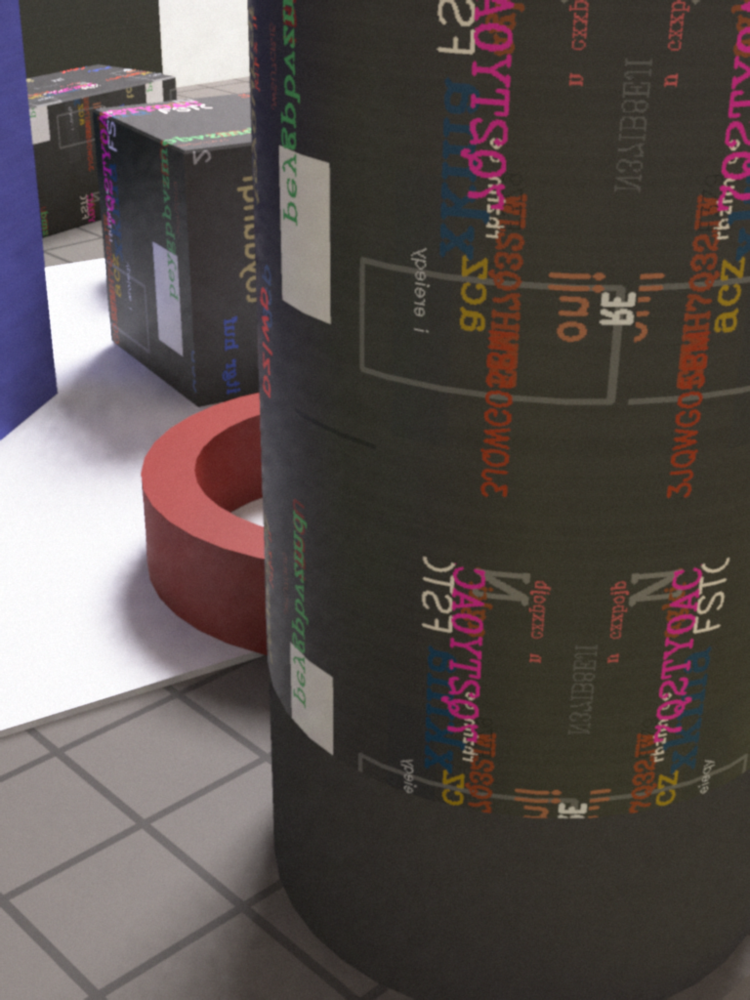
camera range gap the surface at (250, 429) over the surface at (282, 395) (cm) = 16.5
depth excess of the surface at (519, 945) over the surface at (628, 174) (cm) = 5.2
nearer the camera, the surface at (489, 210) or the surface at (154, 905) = surface at (489, 210)
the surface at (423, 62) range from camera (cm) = 15.8
